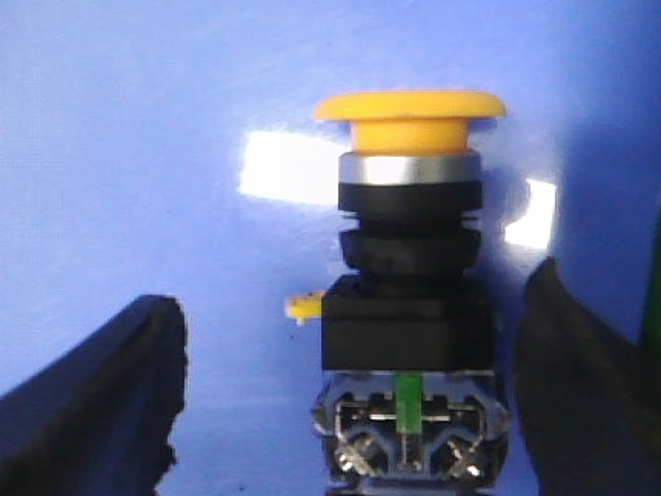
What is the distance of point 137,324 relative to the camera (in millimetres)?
106

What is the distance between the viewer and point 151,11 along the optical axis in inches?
6.10

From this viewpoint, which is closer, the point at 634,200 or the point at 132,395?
the point at 132,395

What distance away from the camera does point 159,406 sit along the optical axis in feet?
0.359

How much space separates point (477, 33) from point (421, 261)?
0.049 m

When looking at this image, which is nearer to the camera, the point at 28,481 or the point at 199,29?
the point at 28,481

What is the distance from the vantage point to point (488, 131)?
0.144 m

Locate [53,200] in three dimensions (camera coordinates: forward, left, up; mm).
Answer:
(162, 58, 10)

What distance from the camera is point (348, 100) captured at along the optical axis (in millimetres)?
128

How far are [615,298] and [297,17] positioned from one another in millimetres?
83

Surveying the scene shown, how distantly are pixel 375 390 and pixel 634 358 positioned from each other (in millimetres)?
47

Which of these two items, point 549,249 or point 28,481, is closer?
point 28,481

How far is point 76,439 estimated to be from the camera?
0.084 m

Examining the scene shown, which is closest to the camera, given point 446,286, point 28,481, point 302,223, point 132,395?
point 28,481

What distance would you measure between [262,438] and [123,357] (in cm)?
6.4

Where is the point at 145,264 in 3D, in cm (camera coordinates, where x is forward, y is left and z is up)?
(15.9, 3.8, -0.3)

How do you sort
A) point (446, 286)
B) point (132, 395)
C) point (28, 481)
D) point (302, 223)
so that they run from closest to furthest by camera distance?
point (28, 481) → point (132, 395) → point (446, 286) → point (302, 223)

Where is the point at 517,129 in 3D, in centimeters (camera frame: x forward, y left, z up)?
(14.3, -3.6, 2.3)

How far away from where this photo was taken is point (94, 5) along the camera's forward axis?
157 millimetres

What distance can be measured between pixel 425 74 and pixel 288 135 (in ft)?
0.099

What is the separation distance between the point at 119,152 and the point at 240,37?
35 millimetres

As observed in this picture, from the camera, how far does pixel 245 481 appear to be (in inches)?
6.18

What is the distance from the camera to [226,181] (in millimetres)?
155
